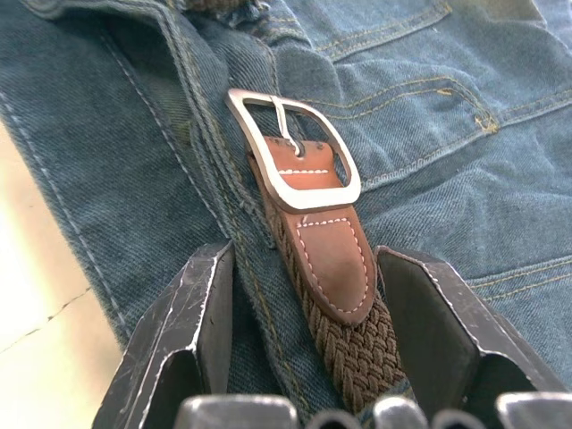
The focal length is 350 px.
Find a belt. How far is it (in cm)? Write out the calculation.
Location: (310, 214)
Edges: (279, 97), (380, 394)
Span in the image = √((380 - 279)² + (394 - 97)²) = 314 px
True span ≈ 9.9 cm
Distance from the camera = focal length · true span / span in the image = 350 · 9.9 / 314 = 11.0 cm
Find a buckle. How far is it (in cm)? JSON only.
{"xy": [292, 200], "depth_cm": 10.1}
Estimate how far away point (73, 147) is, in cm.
10.2
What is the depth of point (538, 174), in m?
0.185
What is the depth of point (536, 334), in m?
0.139
